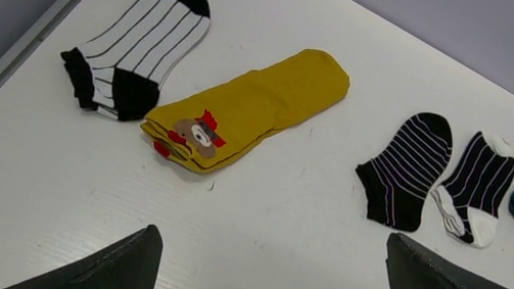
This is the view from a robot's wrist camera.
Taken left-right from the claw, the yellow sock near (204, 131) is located 8.6 centimeters to the left.
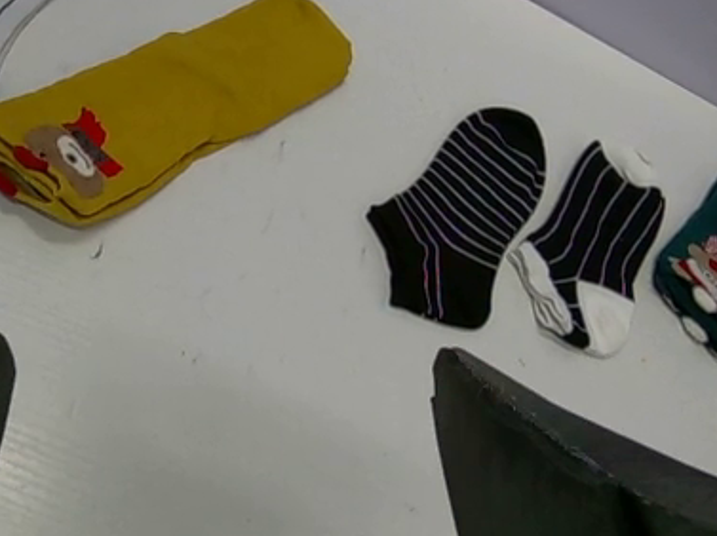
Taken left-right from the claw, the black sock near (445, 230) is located 13.3 centimeters to the right.
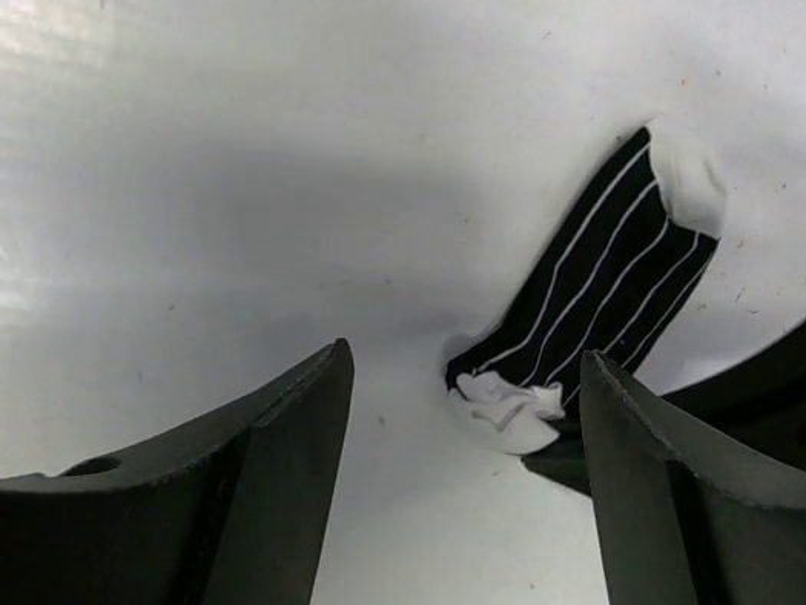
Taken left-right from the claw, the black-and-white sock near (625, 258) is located 6.2 centimeters to the right.
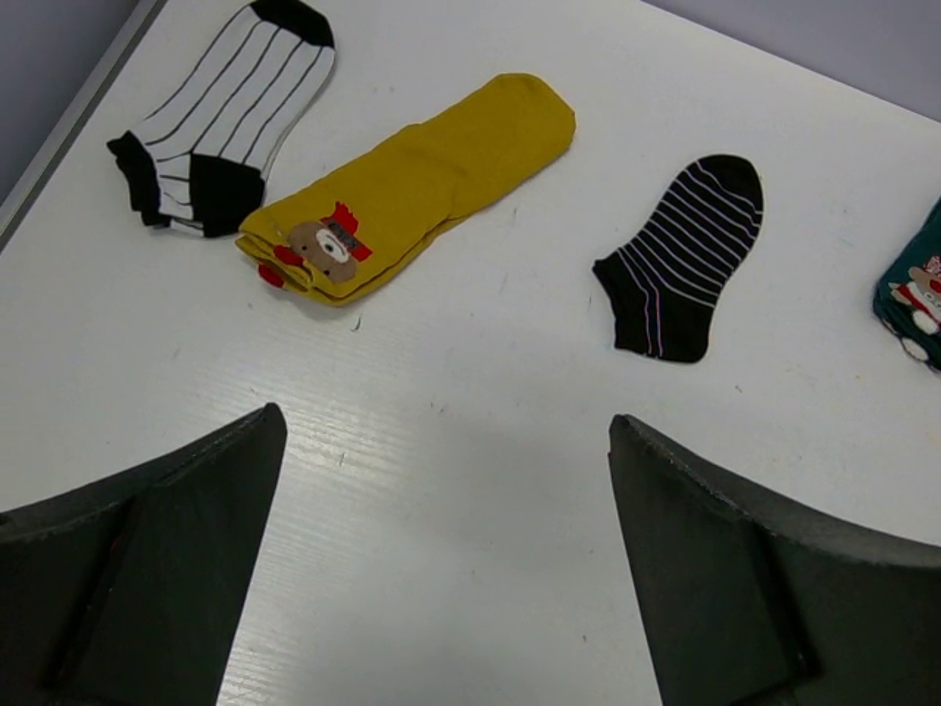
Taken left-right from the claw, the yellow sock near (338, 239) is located 8.4 centimeters to the left.
